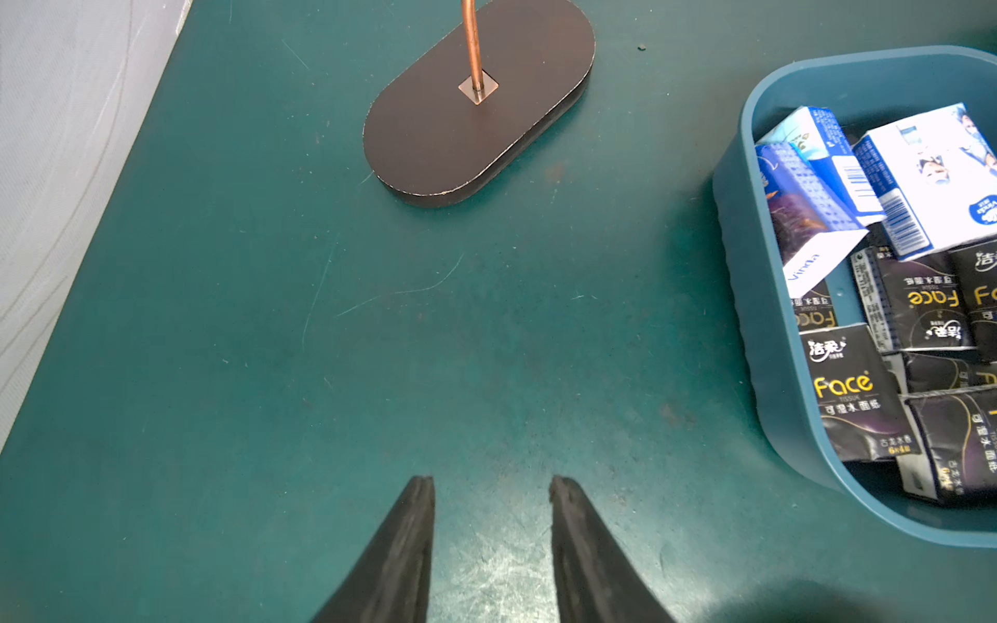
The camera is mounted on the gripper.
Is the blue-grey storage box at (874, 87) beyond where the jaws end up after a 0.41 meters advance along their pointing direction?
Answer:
No.
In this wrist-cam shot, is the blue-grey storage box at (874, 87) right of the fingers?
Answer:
Yes.
